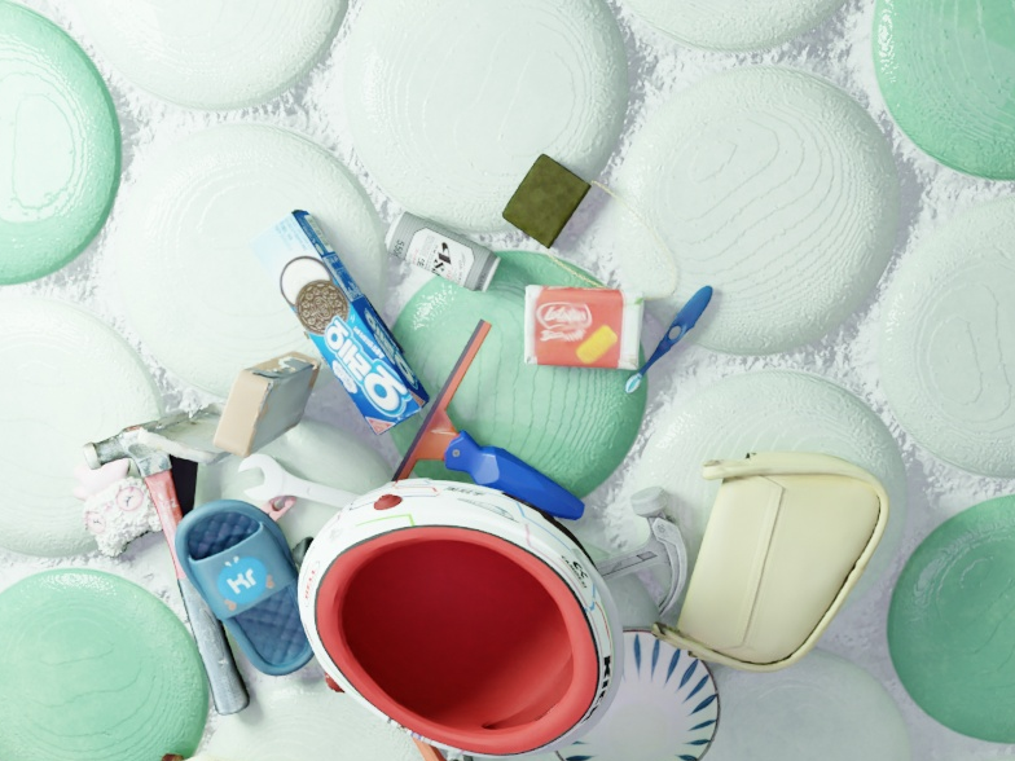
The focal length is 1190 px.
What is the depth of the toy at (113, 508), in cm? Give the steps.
Edges: (84, 466), (118, 556)
Actual size ≈ 9.9 cm
Size in the image = √((118 - 84)² + (556 - 466)²) = 96 px
Distance from the camera = focal length × actual size / size in the image = 1190 × 9.9 / 96 = 122.7 cm
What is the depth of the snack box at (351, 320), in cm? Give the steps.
Edges: (277, 225), (406, 420)
Actual size ≈ 22.8 cm
Size in the image = √((406 - 277)² + (420 - 225)²) = 234 px
Distance from the camera = focal length × actual size / size in the image = 1190 × 22.8 / 234 = 115.9 cm
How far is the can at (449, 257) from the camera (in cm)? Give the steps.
Edges: (388, 230), (494, 274)
Actual size ≈ 11.0 cm
Size in the image = √((494 - 388)² + (274 - 230)²) = 115 px
Distance from the camera = focal length × actual size / size in the image = 1190 × 11.0 / 115 = 113.8 cm
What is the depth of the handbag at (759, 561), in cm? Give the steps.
Edges: (807, 453), (745, 670)
Actual size ≈ 22.2 cm
Size in the image = √((807 - 745)² + (670 - 453)²) = 226 px
Distance from the camera = focal length × actual size / size in the image = 1190 × 22.2 / 226 = 116.9 cm
